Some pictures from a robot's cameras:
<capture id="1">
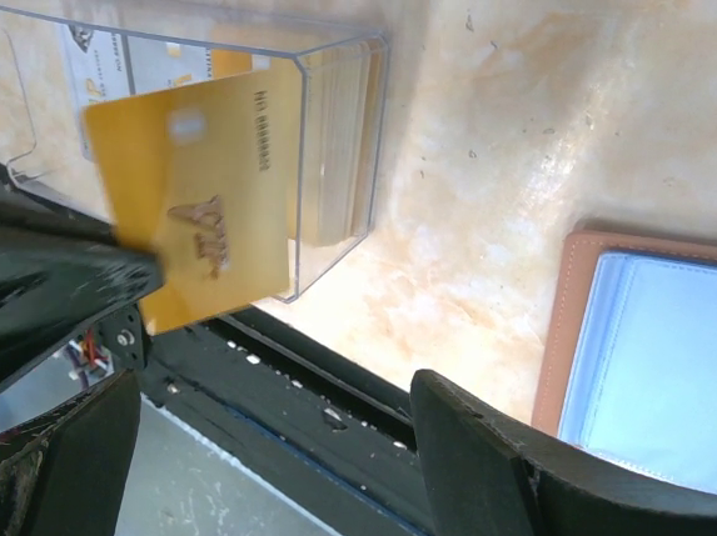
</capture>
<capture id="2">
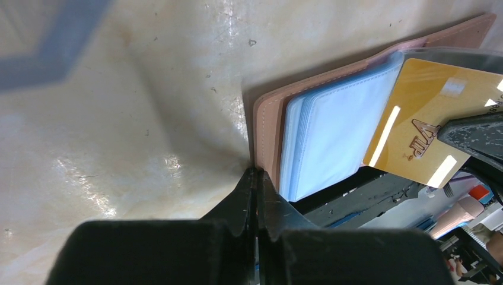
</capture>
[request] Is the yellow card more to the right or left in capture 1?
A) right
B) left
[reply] B)
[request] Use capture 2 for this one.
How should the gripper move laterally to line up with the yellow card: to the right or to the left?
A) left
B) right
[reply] B)
